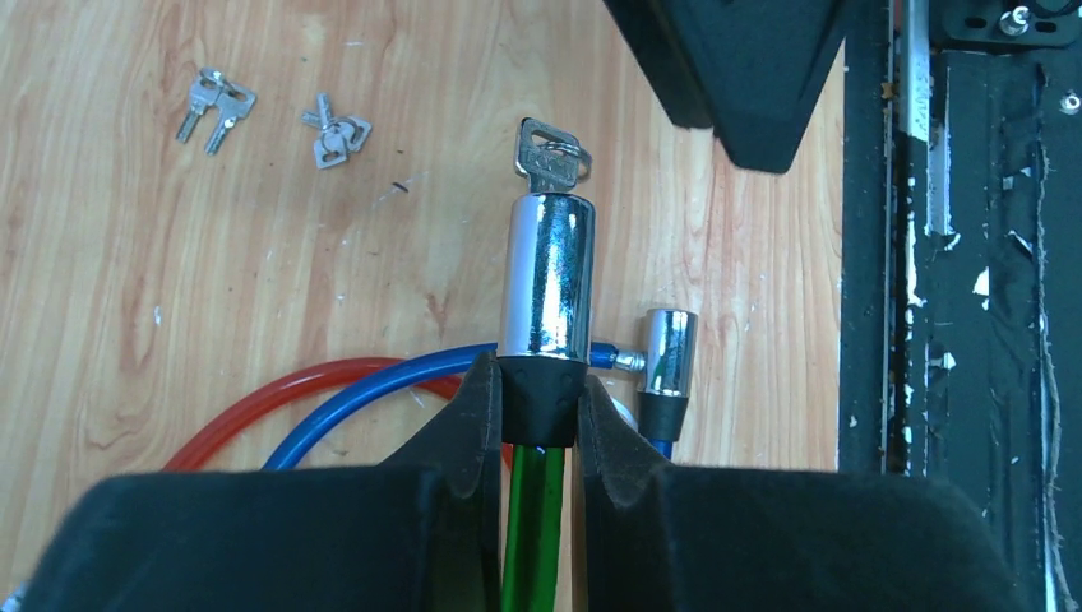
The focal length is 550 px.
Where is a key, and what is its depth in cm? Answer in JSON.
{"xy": [235, 102], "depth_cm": 29.9}
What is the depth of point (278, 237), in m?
0.29
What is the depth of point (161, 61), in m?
0.31
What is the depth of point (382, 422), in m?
0.27
